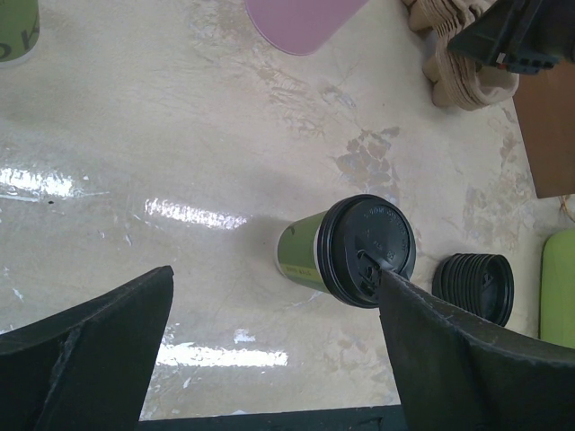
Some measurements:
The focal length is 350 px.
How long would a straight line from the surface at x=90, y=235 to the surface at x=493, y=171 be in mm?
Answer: Approximately 553 mm.
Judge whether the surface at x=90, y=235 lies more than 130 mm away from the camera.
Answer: Yes.
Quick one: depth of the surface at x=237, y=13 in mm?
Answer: Approximately 357 mm.
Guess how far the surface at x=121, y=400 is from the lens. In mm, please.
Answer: Approximately 103 mm.
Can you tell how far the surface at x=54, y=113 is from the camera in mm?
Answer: Approximately 272 mm.
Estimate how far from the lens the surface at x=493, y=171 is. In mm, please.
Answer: Approximately 544 mm.
